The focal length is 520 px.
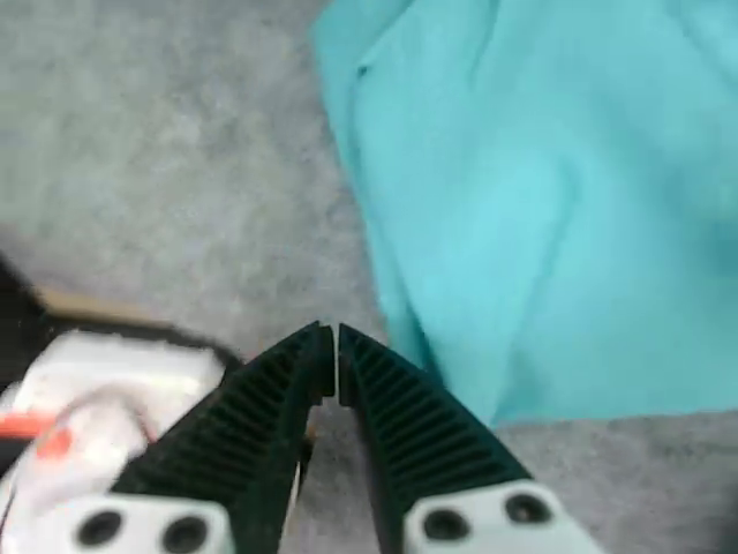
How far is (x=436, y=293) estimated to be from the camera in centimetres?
15.0

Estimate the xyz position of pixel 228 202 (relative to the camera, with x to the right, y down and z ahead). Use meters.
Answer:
(-0.036, -0.018, 0.140)

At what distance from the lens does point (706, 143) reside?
121 millimetres

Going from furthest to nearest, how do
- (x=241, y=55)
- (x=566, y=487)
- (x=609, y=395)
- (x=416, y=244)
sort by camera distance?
(x=566, y=487)
(x=609, y=395)
(x=416, y=244)
(x=241, y=55)

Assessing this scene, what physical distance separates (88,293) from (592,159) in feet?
0.484

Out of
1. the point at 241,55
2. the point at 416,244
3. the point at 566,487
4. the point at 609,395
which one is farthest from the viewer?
the point at 566,487

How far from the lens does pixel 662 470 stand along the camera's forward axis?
0.591 feet

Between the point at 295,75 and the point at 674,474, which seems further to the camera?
the point at 674,474

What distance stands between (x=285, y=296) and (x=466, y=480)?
0.085 metres

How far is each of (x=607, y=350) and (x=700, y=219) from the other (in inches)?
1.78

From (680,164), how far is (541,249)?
0.037m

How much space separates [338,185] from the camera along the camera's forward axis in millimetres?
135

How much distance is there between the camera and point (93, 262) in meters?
0.154

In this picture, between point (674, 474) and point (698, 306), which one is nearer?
point (698, 306)

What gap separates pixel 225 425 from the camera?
96 mm

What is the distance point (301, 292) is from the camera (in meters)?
0.153

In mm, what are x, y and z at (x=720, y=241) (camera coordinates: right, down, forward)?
(91, -7, 134)

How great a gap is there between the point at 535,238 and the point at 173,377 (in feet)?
0.375

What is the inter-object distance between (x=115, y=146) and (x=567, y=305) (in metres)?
0.129

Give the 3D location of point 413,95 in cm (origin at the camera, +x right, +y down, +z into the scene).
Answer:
(1.2, -4.1, 12.3)

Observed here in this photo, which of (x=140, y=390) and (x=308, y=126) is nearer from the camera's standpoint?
(x=308, y=126)

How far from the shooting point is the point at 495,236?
0.140 m

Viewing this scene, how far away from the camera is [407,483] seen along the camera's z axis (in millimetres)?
84
